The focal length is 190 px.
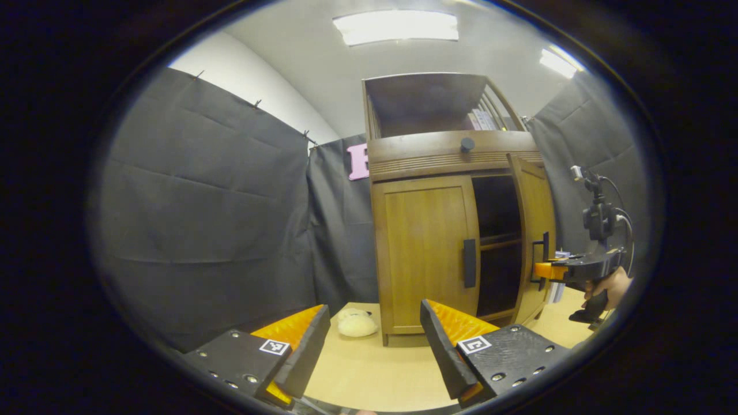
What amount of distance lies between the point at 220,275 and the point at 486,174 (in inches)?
43.48

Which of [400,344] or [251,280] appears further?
[251,280]

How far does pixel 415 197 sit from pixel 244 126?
1.120 metres

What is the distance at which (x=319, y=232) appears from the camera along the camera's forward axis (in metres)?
1.244

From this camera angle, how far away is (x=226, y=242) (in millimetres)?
674

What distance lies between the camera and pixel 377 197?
1.516 ft

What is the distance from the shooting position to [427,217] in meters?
0.428

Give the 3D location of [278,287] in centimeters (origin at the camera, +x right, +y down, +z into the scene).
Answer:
(-51.2, 49.5, 87.6)

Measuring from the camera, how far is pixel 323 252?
3.979ft

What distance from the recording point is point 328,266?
1190 mm

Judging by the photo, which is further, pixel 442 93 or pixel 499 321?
pixel 442 93

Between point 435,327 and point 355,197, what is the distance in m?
1.177

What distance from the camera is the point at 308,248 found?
3.946 ft

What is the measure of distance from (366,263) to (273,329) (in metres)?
1.101

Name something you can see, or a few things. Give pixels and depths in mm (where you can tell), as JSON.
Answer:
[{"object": "pale plush toy", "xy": [356, 324]}, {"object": "black handle", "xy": [469, 263], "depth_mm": 368}, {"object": "wooden shoe cabinet", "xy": [426, 155], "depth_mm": 447}, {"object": "table", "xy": [369, 369]}]

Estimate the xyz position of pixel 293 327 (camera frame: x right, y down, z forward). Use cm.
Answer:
(-5.1, 9.0, 9.4)

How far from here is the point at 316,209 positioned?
1284mm

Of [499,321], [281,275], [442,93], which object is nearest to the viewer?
[499,321]
